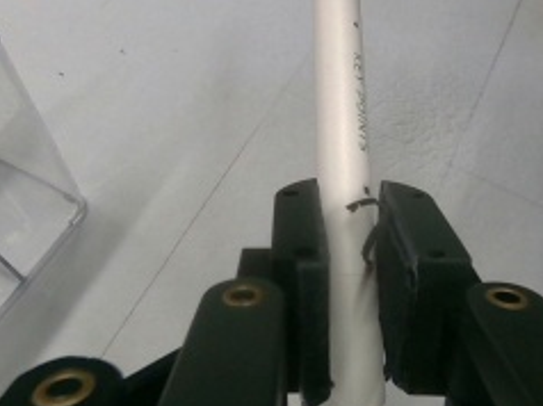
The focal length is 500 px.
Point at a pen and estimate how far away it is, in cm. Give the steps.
Location: (341, 112)
Edges: (322, 213), (374, 212)
Size in the image = √((374 − 322)² + (213 − 212)²) = 52 px
Real size ≈ 1.0 cm
Depth = focal length × real size ÷ size in the image = 500 × 1.0 ÷ 52 = 9.6 cm
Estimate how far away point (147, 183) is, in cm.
21.9
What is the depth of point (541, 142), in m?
0.256
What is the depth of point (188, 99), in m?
0.241
